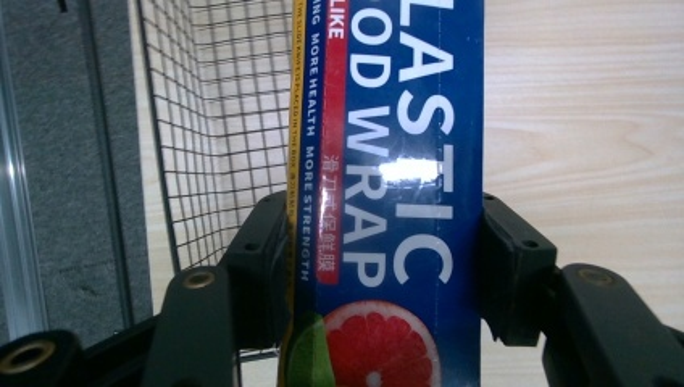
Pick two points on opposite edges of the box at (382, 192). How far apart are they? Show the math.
Actual size ≈ 4.6 cm
Edges: (289, 191), (481, 195)
Size in the image = √((481 - 289)² + (195 - 191)²) = 192 px
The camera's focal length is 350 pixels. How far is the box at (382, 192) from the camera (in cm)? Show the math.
Depth = focal length · actual size / size in the image = 350 · 4.6 / 192 = 8.4 cm
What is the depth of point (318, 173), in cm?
8.0
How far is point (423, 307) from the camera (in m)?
0.080
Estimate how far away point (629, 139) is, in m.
0.257
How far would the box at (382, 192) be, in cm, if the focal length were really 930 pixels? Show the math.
Depth = focal length · actual size / size in the image = 930 · 4.6 / 192 = 22.3 cm
